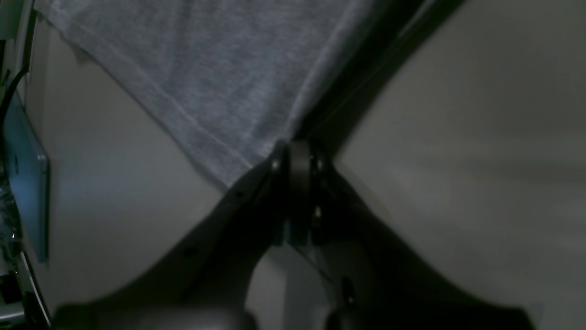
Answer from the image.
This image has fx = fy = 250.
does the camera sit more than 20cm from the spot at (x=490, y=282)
No
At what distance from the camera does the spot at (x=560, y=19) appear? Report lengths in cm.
6.2cm
